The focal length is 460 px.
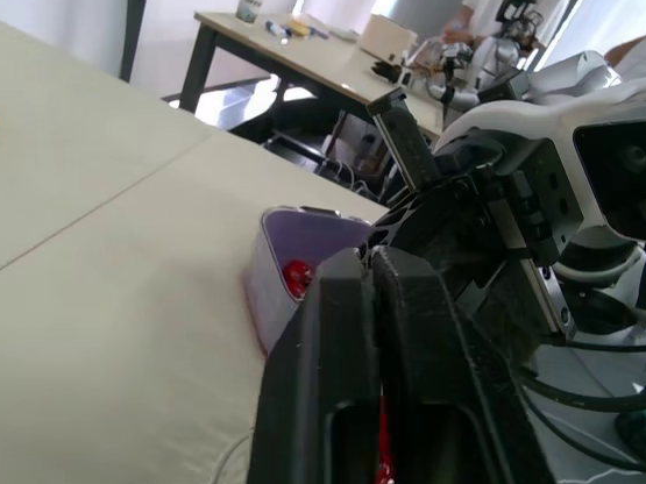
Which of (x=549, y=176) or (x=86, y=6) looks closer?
(x=549, y=176)

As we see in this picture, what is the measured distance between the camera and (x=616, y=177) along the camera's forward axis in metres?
0.14

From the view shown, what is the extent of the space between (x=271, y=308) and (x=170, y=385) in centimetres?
8.8

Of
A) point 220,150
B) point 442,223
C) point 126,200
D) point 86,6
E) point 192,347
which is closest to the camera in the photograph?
point 442,223

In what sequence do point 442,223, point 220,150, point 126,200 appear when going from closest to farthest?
point 442,223
point 126,200
point 220,150

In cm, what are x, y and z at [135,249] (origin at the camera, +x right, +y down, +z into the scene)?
(-16.7, 0.7, 41.0)

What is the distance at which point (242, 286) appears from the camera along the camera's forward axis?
42.5 cm

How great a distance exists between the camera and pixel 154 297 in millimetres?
374

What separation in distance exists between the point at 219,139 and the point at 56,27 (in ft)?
1.74

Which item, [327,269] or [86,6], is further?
[86,6]

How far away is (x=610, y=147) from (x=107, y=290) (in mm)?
348

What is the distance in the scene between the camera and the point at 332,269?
82 mm

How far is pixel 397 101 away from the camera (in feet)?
0.53

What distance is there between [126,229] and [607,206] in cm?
39.4

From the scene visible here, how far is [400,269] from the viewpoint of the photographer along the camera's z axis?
3.08 inches

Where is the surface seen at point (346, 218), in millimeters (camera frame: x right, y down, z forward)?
(24, -24, 461)

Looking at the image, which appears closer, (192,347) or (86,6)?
(192,347)

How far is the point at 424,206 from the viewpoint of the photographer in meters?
0.14

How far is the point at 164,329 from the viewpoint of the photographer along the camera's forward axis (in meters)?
0.35

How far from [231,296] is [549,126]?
31.8cm

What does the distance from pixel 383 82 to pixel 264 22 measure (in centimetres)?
42.6

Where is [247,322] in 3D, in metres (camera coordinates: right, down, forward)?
(-0.064, 0.068, 0.391)

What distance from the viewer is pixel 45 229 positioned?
386 millimetres
